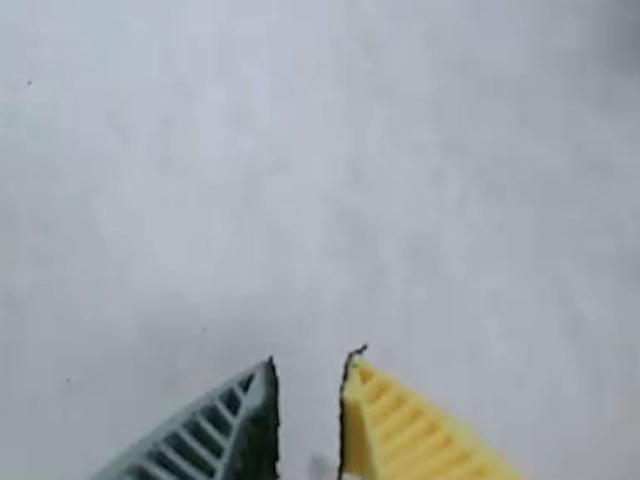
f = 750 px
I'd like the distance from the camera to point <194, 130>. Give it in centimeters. approximately 19 centimeters
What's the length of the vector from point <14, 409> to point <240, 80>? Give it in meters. approximately 0.09 meters
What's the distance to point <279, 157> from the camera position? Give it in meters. approximately 0.18 meters
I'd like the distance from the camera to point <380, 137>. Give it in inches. approximately 7 inches
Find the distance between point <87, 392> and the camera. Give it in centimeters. approximately 16 centimeters
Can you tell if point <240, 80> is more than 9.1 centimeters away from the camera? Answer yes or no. yes
